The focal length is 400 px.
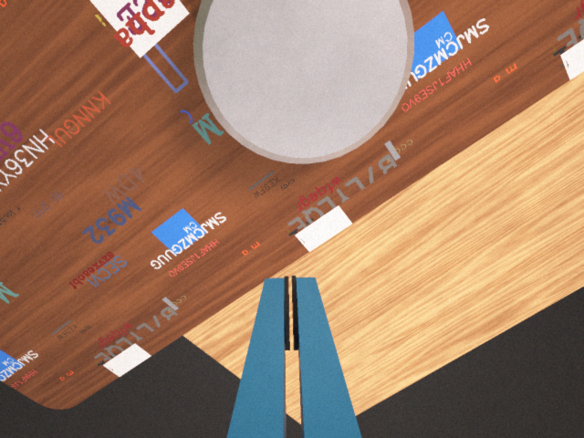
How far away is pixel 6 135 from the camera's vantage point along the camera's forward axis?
0.191m

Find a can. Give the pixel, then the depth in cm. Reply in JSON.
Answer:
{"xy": [303, 71], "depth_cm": 15.3}

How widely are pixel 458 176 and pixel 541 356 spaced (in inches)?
68.01

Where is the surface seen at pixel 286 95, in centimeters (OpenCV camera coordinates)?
(-0.2, -4.8, 15.6)

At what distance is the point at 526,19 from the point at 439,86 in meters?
0.045

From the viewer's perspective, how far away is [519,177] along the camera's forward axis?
0.218 meters

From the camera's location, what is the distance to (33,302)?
0.236 metres

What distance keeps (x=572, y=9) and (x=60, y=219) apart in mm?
269

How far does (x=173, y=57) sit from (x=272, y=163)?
67 millimetres

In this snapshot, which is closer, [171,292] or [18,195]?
[18,195]

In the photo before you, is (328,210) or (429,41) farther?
(328,210)

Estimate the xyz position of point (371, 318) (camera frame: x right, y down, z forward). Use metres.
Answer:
(0.051, 0.064, 0.258)

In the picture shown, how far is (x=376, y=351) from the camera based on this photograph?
0.893 feet

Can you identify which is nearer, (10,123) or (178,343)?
(10,123)

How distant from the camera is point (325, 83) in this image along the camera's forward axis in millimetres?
155

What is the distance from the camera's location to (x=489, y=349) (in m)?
1.547

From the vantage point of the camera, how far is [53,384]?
26.7cm

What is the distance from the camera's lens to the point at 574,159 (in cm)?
21.5
